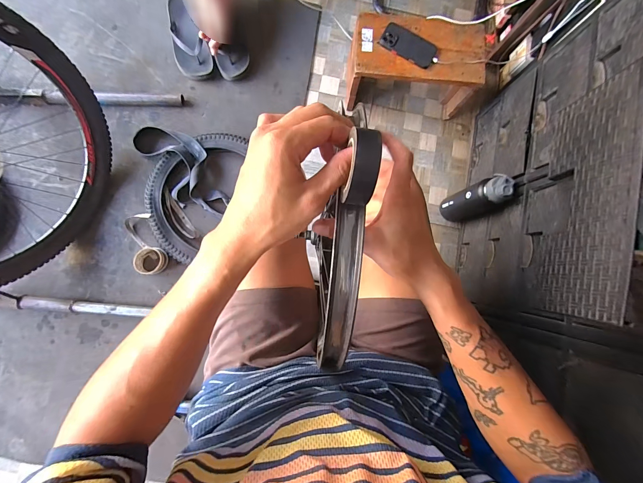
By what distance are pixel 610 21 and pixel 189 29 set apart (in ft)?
3.819

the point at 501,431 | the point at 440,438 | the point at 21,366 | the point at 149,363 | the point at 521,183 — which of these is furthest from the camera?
the point at 21,366

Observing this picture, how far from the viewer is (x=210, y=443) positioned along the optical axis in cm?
36.9

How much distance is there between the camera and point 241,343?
41.8 centimetres

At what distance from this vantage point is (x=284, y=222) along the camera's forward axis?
229 millimetres

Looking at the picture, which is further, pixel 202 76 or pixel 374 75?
pixel 202 76

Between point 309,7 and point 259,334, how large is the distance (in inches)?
45.10

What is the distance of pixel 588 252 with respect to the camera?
13.50 inches

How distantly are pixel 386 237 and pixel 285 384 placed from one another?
0.247 meters

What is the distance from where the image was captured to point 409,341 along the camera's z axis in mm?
439

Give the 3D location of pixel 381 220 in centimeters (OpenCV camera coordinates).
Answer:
(6.5, -2.3, 30.9)

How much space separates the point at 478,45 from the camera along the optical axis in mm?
867

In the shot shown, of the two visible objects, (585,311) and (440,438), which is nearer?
(585,311)

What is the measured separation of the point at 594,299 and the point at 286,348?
0.396m

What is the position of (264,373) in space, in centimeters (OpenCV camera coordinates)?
(-8.1, 18.6, 40.5)

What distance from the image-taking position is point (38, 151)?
94.5 cm

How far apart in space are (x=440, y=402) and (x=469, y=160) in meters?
0.941

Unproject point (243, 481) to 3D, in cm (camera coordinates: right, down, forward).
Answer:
(-7.8, 24.0, 28.6)

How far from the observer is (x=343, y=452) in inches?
11.77

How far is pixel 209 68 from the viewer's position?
1.003 m

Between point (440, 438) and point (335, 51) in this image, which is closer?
point (440, 438)

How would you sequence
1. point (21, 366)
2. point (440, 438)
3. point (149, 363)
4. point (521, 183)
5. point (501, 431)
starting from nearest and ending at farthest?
point (149, 363) → point (501, 431) → point (440, 438) → point (521, 183) → point (21, 366)

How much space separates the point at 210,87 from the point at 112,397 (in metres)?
1.047
